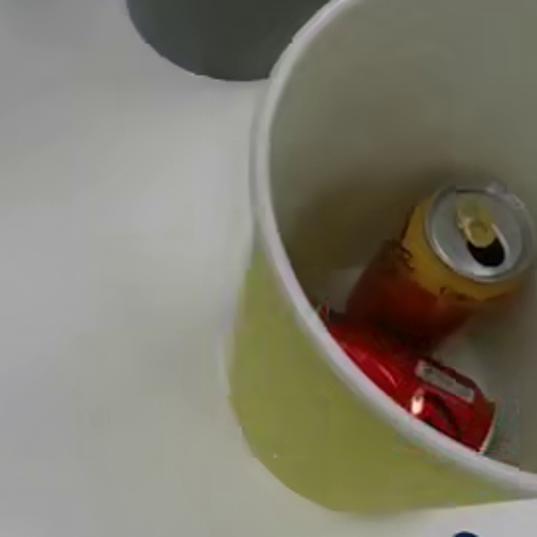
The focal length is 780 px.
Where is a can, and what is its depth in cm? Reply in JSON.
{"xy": [452, 256], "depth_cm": 36.6}
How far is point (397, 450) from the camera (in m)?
0.250
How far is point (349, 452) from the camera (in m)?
0.301
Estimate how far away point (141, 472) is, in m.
0.460
